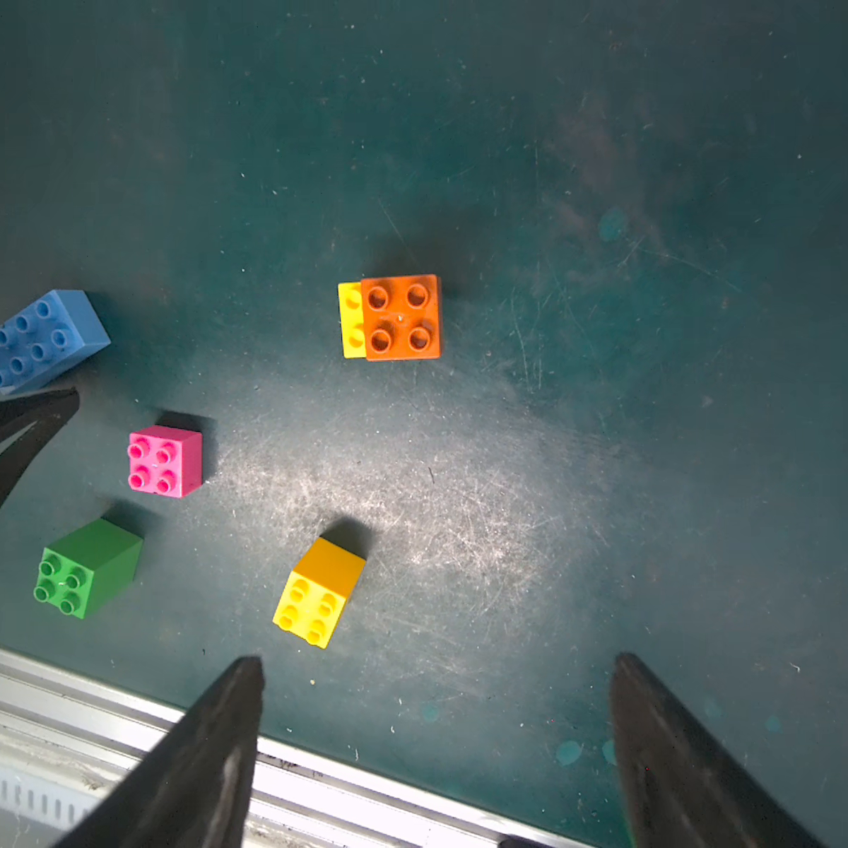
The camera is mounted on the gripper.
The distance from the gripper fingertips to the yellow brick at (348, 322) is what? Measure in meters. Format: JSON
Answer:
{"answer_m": 0.157}
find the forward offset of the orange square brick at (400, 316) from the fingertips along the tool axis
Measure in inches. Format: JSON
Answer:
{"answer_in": 5.2}
